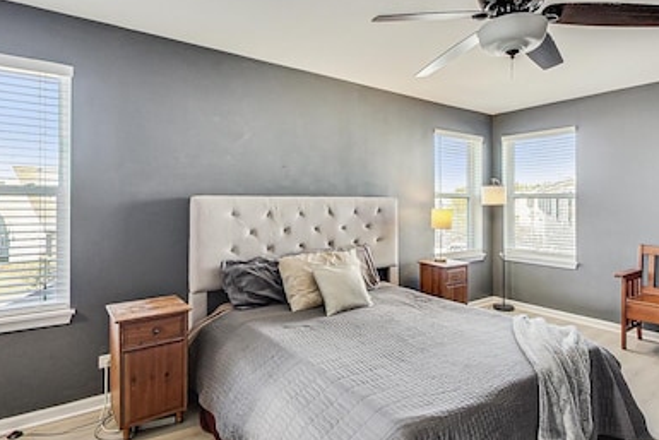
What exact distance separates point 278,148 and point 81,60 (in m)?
1.46

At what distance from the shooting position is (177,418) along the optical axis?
264cm

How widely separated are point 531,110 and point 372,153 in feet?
7.20

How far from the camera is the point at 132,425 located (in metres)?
2.46

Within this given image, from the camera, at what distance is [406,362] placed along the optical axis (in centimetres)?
194

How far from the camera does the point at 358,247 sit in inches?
144

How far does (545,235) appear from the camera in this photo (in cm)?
463

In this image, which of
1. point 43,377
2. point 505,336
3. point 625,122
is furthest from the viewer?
point 625,122

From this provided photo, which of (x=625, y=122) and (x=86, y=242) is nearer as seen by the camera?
(x=86, y=242)

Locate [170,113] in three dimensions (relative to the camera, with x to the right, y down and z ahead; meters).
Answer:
(-1.13, -0.78, 3.02)

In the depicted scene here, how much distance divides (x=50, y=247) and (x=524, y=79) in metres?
3.99

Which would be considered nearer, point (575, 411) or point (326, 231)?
point (575, 411)

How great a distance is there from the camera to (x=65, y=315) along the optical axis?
2.69m

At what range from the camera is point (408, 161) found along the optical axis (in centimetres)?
436

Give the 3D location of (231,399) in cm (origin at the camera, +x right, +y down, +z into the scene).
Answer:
(-48, 92, 217)

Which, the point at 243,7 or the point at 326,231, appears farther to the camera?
the point at 326,231

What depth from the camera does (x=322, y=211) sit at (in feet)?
11.7

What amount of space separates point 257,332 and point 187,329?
0.49 metres

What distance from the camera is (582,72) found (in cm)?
335

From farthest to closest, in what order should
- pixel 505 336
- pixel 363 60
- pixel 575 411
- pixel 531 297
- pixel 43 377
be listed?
pixel 531 297 > pixel 363 60 > pixel 43 377 > pixel 505 336 > pixel 575 411

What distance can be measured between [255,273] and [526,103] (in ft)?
12.0

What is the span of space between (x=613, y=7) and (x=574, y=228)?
317 centimetres

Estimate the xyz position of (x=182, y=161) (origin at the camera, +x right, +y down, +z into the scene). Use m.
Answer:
(-1.06, -0.44, 3.09)
